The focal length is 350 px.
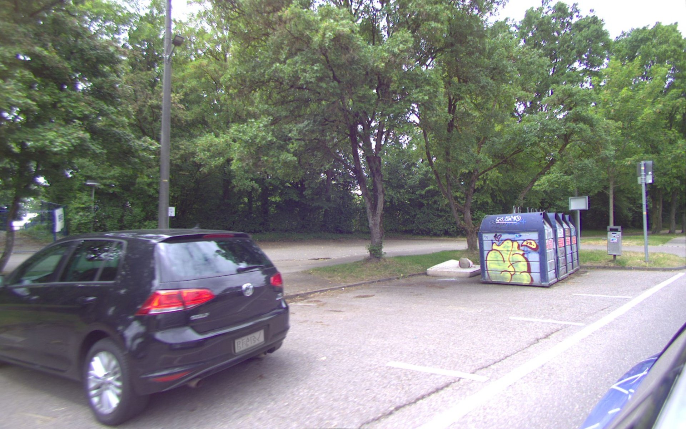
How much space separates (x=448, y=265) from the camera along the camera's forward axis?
11.3m

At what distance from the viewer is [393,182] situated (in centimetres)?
2807

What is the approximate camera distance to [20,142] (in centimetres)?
924

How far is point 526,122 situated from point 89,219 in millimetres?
20392

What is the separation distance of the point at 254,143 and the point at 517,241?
6.81 m

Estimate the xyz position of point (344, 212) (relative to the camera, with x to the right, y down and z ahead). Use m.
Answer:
(0.48, 0.16, 27.42)

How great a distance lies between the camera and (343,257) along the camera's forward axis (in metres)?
14.9

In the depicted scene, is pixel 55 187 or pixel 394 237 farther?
pixel 394 237

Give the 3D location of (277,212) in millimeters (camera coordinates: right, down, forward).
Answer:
(-4683, 173, 27380)

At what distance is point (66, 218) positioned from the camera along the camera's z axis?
19340 millimetres

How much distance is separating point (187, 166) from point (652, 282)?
896 inches

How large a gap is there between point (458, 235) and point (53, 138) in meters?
23.8

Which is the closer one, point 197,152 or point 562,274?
point 562,274

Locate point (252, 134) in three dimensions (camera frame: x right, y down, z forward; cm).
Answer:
(-217, -184, 894)

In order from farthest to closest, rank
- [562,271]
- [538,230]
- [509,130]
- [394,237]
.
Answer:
[394,237] > [509,130] > [562,271] > [538,230]

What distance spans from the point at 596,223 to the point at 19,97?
171 feet

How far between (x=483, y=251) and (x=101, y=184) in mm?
18775

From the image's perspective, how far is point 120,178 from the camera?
1890 centimetres

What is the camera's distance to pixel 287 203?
2608 cm

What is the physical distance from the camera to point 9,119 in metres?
9.12

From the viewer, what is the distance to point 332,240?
25.9 metres

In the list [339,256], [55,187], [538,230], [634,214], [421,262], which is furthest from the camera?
[634,214]

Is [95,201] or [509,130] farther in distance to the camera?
[95,201]
